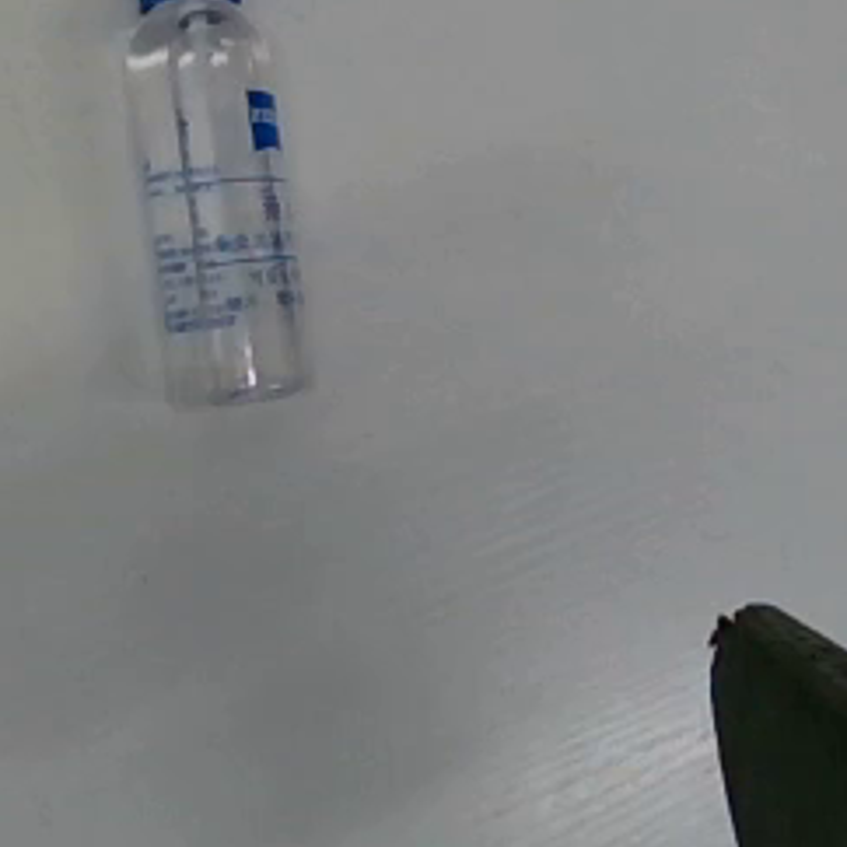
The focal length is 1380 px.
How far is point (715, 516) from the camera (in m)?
0.374
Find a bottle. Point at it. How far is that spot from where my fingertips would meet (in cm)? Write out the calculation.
Where the fingertips would meet: at (332, 625), depth ~ 14.9 cm
Bottle: at (197, 64), depth ~ 30.0 cm
Forward = object depth - fingertip depth = 30.0 - 14.9 = 15.1 cm
Right of the fingertips ~ -3.6 cm
Down from the fingertips ~ -10.5 cm
Total distance = sqrt(forward**2 + right**2 + down**2) = sqrt(15.1**2 + (-3.6)**2 + (-10.5)**2) = 18.7 cm
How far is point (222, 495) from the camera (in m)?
0.327
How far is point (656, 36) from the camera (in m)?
0.367
